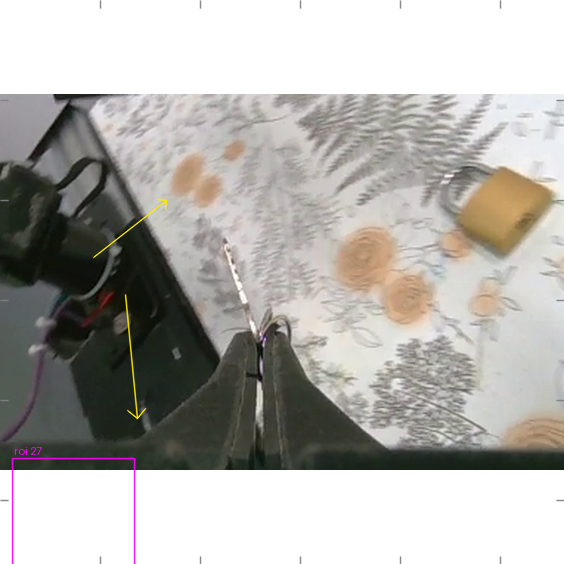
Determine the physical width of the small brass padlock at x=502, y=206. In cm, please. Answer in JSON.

{"answer_cm": 3.8}

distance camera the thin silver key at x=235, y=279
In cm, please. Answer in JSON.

{"answer_cm": 38.4}

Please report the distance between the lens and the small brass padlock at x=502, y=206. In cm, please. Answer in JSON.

{"answer_cm": 27.7}

